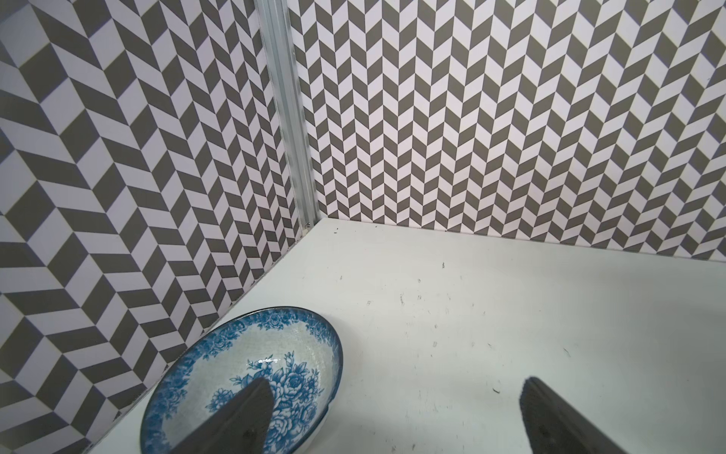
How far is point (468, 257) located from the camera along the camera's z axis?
413mm

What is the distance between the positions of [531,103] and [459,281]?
26.9cm

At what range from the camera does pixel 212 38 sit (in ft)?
1.014

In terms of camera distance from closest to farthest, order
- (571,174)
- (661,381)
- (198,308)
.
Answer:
(661,381) → (198,308) → (571,174)

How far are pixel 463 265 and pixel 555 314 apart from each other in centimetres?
13.0

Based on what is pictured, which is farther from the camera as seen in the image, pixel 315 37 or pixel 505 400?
pixel 315 37

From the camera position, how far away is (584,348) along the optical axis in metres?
0.266

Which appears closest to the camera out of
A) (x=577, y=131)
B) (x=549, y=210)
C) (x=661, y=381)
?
(x=661, y=381)

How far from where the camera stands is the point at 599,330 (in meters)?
0.284

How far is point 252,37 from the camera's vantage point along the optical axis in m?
0.367

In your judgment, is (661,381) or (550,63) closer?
(661,381)

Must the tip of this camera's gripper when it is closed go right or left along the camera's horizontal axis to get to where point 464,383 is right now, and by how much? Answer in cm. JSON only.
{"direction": "right", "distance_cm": 8.1}

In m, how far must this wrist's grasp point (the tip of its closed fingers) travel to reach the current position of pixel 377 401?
0.156

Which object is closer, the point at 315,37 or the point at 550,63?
the point at 550,63

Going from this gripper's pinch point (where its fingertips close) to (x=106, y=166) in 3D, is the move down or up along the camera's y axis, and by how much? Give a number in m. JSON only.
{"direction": "up", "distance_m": 0.110}

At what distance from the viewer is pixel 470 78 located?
380mm

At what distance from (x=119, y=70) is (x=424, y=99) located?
1.189 ft

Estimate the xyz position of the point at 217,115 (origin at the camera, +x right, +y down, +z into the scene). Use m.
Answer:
(-0.208, -0.148, 0.330)

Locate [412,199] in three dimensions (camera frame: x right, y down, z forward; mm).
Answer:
(68, -69, 495)

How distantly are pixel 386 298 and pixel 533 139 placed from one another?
0.325 m

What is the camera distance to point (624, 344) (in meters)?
0.269

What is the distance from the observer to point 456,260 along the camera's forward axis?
1.330ft

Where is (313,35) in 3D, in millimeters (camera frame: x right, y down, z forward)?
(-100, -296, 398)

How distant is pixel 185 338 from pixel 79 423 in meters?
0.103

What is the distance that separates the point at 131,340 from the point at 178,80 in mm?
264

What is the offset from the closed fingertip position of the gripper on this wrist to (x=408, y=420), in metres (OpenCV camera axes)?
(0.025, 0.093, 0.118)

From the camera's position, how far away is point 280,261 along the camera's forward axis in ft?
1.346
